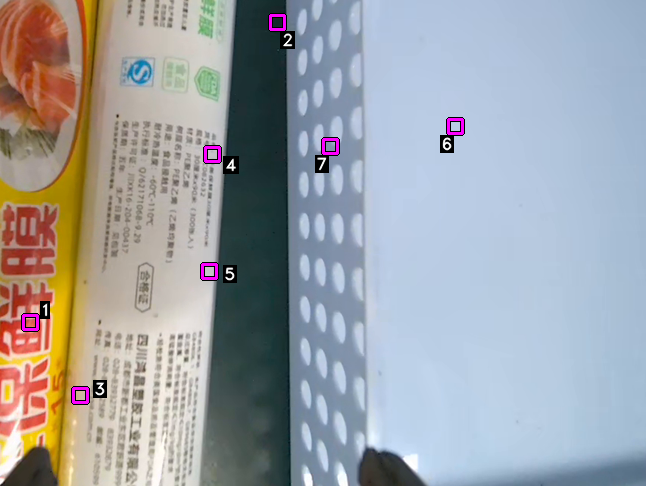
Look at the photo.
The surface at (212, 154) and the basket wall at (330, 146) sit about 1.5 in from each other.
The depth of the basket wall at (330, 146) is 6.3 in.
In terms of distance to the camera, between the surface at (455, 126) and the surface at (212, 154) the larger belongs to the surface at (455, 126).
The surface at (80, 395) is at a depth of 5.8 in.
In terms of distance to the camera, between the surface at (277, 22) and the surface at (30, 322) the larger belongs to the surface at (277, 22).
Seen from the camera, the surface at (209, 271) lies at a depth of 6.3 in.
